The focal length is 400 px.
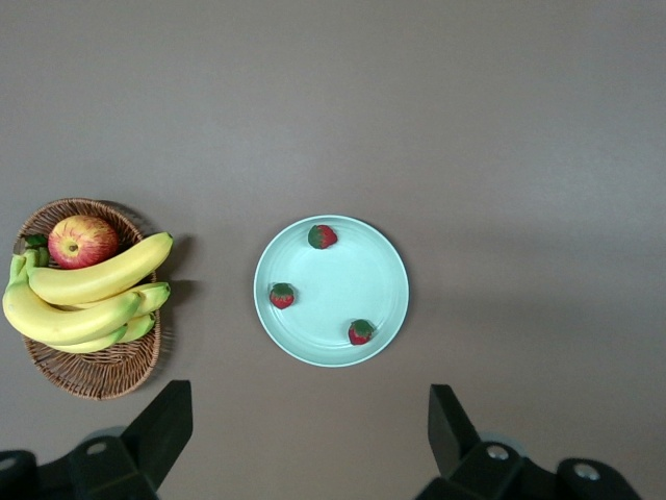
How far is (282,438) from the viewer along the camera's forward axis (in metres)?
0.577

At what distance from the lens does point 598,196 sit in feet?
1.607

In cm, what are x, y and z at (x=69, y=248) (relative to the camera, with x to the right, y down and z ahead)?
(-32.8, -0.8, 49.2)

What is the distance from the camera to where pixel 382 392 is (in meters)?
0.552

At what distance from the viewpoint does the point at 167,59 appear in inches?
20.25

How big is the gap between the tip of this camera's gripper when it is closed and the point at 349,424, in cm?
43.7

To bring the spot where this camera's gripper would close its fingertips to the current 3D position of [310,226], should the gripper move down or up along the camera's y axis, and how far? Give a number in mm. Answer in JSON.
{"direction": "up", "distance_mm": 98}

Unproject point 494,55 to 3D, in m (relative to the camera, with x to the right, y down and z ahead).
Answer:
(0.189, -0.237, 0.478)

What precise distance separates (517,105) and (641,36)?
0.495 feet

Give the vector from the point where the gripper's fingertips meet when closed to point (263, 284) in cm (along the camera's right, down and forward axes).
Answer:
(-8.5, -2.2, 36.6)

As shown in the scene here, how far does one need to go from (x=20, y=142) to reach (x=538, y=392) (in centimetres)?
78.0

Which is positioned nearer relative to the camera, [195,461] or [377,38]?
[377,38]

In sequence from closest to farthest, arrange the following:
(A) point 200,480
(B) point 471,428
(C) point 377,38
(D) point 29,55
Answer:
1. (B) point 471,428
2. (C) point 377,38
3. (D) point 29,55
4. (A) point 200,480

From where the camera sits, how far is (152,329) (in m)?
0.552

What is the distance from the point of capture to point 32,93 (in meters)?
0.537

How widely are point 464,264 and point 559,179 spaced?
0.153 m

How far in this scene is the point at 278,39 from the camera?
0.498 meters

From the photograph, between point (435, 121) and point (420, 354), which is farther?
point (420, 354)

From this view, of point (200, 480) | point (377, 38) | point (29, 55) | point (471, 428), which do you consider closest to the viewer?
point (471, 428)

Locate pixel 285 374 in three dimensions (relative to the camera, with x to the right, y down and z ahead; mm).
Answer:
(-71, 167, 563)

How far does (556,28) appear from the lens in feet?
1.535

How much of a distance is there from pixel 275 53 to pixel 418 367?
446 millimetres

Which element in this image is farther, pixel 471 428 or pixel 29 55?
pixel 29 55

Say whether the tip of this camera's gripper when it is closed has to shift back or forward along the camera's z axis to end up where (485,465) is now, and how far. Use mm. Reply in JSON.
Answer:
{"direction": "back", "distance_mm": 65}

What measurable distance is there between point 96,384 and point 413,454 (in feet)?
1.509

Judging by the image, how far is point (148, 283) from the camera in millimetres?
505

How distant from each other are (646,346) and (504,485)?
554mm
